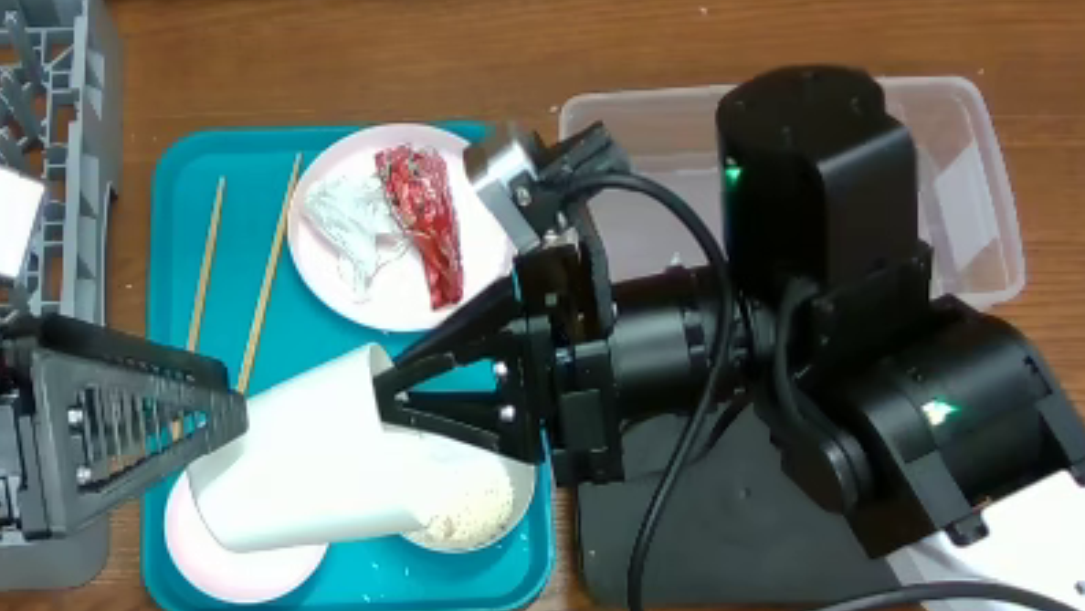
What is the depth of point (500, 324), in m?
0.50
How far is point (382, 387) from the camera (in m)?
0.52
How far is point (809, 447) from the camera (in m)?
0.44
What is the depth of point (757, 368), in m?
0.49
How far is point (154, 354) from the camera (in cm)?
54.3
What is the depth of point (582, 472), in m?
0.49
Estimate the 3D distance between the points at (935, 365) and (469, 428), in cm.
17.9
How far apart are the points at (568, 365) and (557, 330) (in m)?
0.01
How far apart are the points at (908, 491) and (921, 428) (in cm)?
2.3
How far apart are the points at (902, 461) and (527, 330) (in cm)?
14.4
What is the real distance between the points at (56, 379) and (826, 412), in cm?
27.0
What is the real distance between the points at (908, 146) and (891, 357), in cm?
7.5
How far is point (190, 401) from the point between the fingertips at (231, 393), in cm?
5.7
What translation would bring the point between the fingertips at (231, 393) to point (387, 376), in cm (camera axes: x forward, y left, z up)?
1.8, -6.3, 0.7
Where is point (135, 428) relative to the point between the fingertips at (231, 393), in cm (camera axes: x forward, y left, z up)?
4.5, 4.7, -1.5
